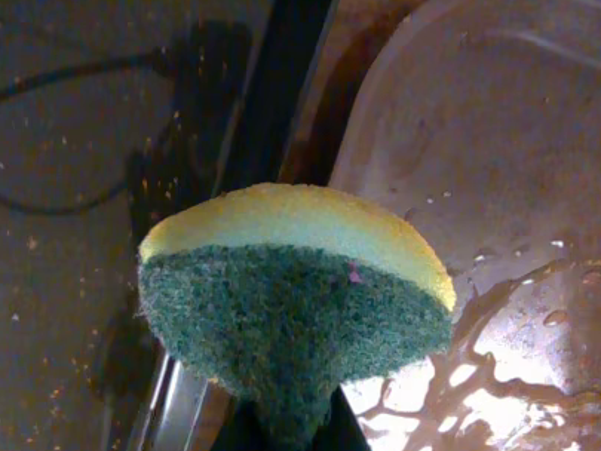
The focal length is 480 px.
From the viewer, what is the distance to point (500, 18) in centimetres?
13.7

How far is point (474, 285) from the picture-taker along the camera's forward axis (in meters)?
0.162

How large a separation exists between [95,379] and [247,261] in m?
0.104

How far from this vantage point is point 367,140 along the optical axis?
0.141m

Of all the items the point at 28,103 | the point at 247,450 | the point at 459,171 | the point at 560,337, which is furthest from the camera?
the point at 560,337

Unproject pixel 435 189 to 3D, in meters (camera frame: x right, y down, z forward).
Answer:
(0.042, -0.011, 0.150)

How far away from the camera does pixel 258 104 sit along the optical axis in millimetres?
133

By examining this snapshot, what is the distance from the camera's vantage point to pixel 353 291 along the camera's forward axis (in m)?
0.076

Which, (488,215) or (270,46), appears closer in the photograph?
(270,46)

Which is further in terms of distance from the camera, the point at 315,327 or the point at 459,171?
the point at 459,171

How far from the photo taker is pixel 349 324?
0.261ft

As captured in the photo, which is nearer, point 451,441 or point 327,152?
point 327,152

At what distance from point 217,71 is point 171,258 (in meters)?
0.070

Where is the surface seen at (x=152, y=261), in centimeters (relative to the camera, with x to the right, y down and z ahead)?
(-2.4, 0.6, 7.9)

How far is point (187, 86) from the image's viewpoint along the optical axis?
0.422 feet

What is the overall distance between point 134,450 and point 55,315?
54mm

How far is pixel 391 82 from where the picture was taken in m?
0.137

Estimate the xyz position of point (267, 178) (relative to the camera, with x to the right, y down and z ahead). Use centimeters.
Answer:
(-0.9, -1.3, 13.9)

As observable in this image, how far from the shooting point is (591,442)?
195 millimetres

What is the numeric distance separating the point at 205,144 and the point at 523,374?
0.140 meters

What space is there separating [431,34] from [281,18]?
0.043 metres

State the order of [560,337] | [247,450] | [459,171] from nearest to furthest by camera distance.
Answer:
[247,450], [459,171], [560,337]

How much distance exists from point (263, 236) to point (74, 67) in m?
0.085
